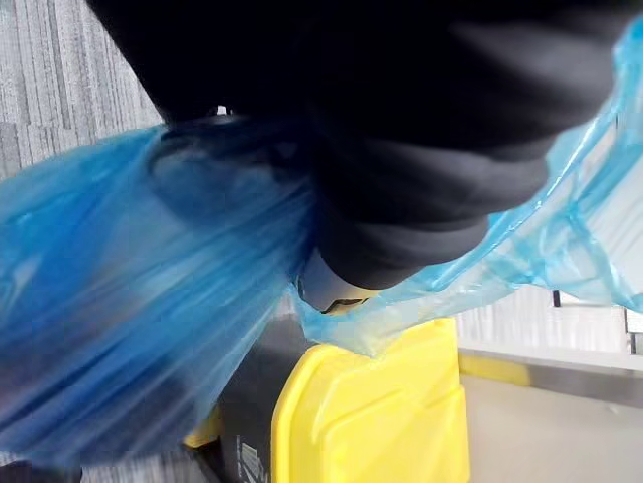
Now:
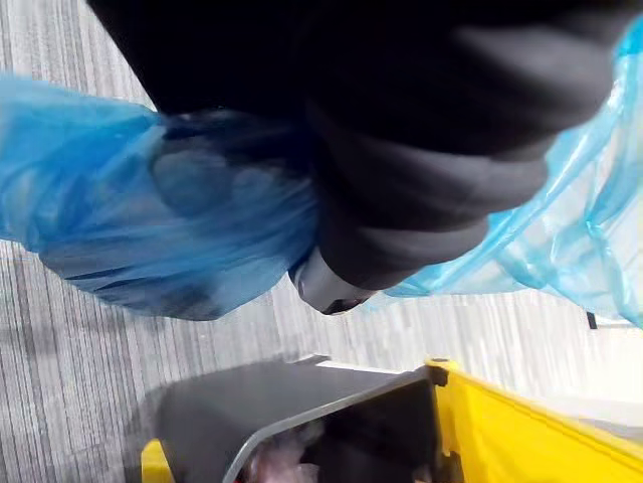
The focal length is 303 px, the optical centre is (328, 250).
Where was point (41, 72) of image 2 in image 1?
[84, 37]
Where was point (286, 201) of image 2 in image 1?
on the gripper
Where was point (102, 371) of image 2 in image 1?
hidden
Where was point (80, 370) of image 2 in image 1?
hidden
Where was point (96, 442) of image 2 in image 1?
hidden
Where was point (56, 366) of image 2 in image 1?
hidden
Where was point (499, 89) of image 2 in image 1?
on the gripper
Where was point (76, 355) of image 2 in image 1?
hidden
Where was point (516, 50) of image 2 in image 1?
on the gripper
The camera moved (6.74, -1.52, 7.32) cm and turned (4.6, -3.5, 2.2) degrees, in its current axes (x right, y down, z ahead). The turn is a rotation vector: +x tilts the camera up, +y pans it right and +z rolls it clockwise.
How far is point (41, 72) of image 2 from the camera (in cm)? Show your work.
Same point in image 1: (84, 37)
Lens distortion: small
Corrected for the turn = (84, 37) rotated by (-4.6, 3.5, -2.2) degrees = (117, 88)
Parallax in x = 117 - 41 = 76 px
Pixels from centre = 117 - 328 = -211 px
Depth = (focal length * move right - pixels from centre * move ahead) / parallax = (303 * 6.74 - (-211) * 7.32) / 76 = (2042.22 - (-1544.52)) / 76 = 3586.74 / 76 = 47.2 cm
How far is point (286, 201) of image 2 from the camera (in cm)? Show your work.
Same point in image 1: it moves with the camera, so can't triangulate
Depth by eye ≈ 9.9 cm
